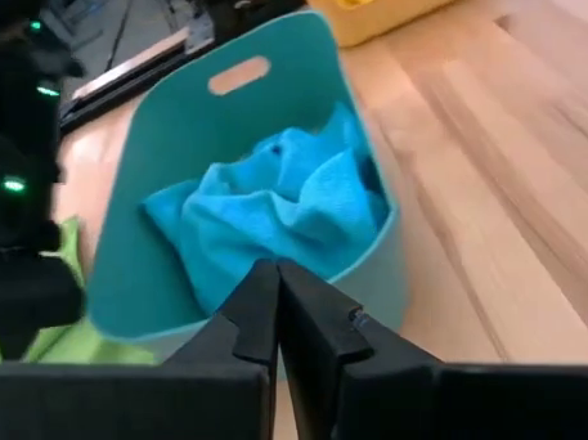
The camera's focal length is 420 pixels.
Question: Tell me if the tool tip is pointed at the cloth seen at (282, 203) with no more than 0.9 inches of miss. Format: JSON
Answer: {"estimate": false}

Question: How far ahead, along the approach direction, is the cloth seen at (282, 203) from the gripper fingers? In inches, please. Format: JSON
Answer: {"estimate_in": 6.5}

